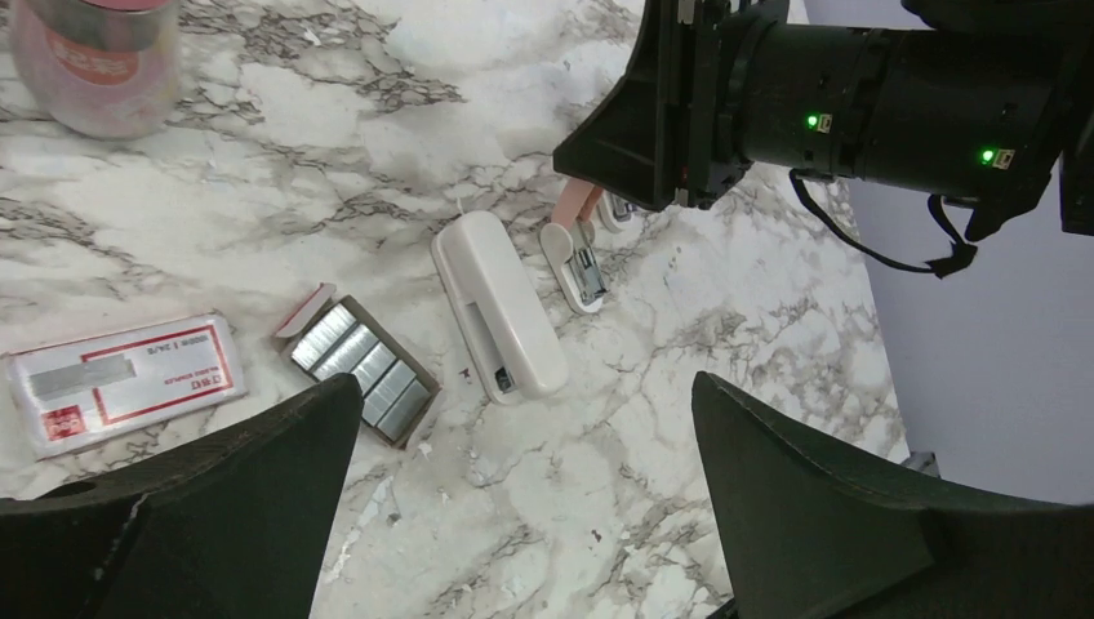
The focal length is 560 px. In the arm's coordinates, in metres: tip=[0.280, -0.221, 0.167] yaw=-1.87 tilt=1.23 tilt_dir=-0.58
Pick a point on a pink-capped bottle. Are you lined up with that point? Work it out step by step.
Pink-capped bottle: pixel (93, 45)
Going straight down, the gripper lands at: (335, 421)
Offset right in the picture ≈ -0.109 m
Offset up in the picture ≈ 0.105 m
Picture right, in the arm's axes = (cos(yaw), sin(yaw)) = (cos(-1.87), sin(-1.87)) = (-0.295, -0.956)
Picture up, in the arm's axes = (-sin(yaw), cos(yaw)) = (0.956, -0.295)
Move = offset right × picture right + offset up × picture up = -0.109 × (-0.295, -0.956) + 0.105 × (0.956, -0.295) = (0.133, 0.073) m
Target = tip + move = (0.280, -0.221) + (0.133, 0.073) = (0.413, -0.148) m
Distance to move = √(0.133² + 0.073²) = 0.152 m
Lined up (within 0.02 m)? 0.152 ≥ 0.02, so no
